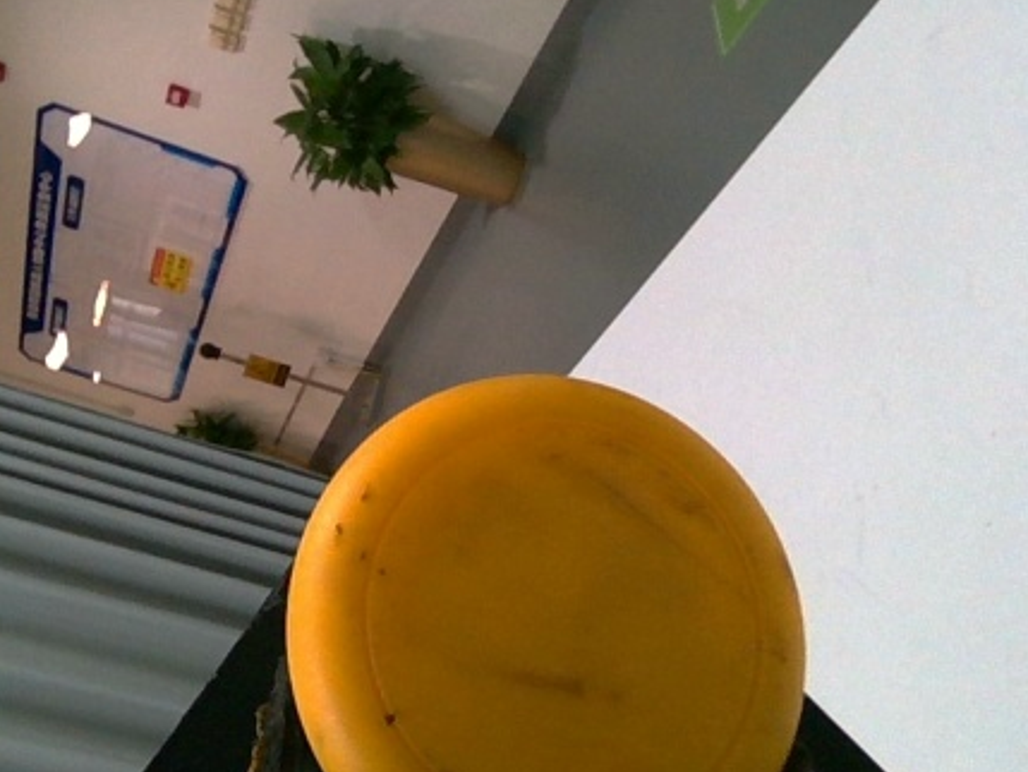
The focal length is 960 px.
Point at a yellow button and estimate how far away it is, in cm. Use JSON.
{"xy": [547, 634], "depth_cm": 6.9}
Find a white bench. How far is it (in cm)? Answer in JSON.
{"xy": [957, 269], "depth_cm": 39.6}
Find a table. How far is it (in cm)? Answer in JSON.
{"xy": [957, 221], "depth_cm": 40.4}
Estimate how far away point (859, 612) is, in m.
0.393
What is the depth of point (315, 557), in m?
0.073
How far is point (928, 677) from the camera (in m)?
0.350
